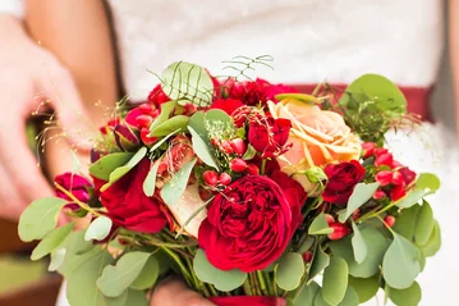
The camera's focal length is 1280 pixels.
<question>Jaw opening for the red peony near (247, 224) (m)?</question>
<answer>~0.079 meters.</answer>
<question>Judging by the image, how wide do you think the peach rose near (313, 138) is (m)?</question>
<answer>~0.073 meters.</answer>
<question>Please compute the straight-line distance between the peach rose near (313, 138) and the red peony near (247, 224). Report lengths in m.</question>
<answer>~0.096 meters.</answer>
